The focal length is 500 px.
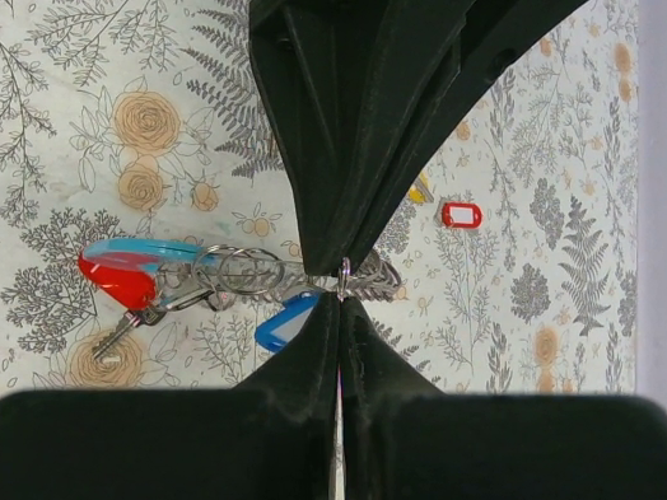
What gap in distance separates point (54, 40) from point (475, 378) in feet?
1.341

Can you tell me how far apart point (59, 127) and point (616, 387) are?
0.614 meters

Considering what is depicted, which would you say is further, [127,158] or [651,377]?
[651,377]

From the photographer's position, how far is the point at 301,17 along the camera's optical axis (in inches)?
5.38

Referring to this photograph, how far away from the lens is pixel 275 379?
8.4 centimetres

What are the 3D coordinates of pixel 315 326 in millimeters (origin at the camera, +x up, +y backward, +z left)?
(-17, -114, 4)

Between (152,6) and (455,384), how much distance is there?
372mm

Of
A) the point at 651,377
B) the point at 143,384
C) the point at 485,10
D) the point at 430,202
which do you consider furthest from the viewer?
the point at 651,377

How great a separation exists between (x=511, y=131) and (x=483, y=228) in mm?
108

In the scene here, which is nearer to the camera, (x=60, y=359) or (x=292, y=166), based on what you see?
(x=292, y=166)

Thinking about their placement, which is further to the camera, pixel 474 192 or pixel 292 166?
pixel 474 192

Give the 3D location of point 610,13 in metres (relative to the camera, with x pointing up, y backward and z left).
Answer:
(0.295, -0.604, -0.345)

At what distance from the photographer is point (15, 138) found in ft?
0.890

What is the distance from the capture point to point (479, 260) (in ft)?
1.507

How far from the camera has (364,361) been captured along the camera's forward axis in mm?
92

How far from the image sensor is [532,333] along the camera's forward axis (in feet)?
1.626

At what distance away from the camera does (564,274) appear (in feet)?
1.736

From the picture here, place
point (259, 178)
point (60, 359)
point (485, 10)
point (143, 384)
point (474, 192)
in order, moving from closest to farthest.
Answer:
point (485, 10) < point (60, 359) < point (143, 384) < point (259, 178) < point (474, 192)

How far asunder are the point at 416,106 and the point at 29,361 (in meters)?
0.254

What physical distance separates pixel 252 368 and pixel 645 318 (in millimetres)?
527

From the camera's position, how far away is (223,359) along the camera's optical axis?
32.8 centimetres

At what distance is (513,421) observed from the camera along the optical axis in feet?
0.107

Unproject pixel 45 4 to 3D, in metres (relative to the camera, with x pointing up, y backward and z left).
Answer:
(0.139, -0.281, 0.163)
